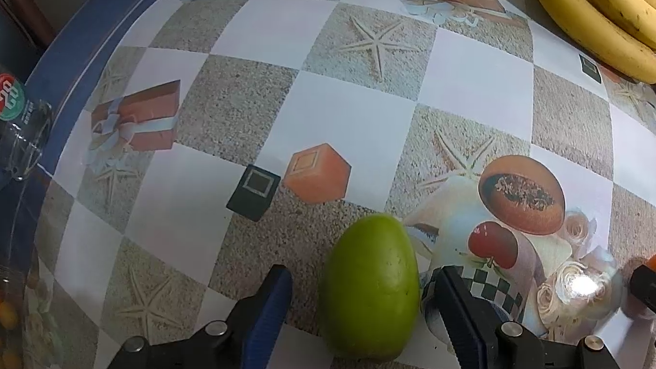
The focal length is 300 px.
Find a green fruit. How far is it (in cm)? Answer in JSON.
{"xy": [370, 284], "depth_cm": 9.1}
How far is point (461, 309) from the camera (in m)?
0.083
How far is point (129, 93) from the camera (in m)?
0.157
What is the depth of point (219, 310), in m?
0.120
